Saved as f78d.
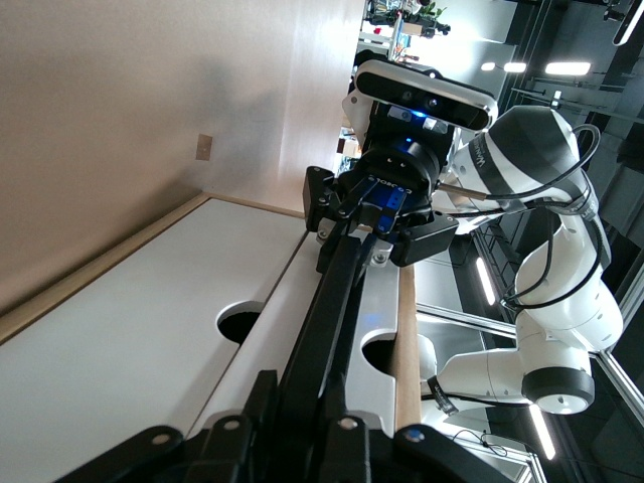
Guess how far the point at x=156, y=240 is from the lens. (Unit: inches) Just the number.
11.5
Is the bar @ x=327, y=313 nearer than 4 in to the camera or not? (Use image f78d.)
no
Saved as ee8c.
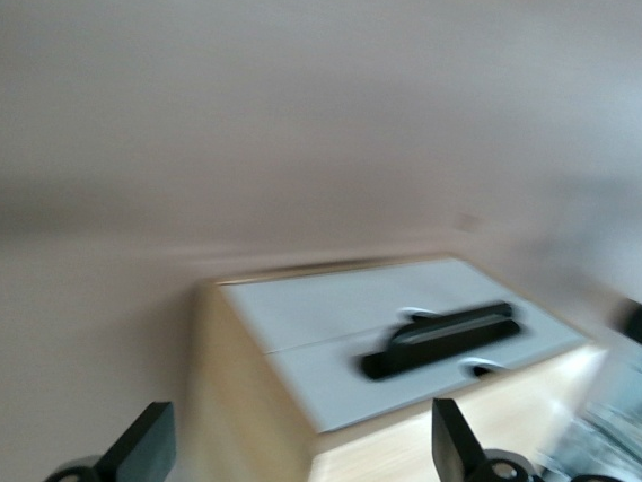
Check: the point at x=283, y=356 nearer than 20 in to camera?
yes
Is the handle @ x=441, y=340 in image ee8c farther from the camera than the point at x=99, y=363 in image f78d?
yes
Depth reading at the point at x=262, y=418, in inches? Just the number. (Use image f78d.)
5.1
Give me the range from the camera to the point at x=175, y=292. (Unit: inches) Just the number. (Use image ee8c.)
15.5
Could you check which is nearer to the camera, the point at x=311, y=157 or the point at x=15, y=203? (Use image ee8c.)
point at x=15, y=203
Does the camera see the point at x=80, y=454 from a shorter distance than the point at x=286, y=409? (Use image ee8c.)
no
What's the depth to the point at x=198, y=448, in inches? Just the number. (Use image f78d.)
4.5
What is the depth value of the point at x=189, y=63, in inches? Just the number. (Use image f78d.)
12.3
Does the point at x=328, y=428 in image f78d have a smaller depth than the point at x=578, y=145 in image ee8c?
yes
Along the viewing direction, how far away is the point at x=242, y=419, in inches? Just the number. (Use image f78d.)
4.8
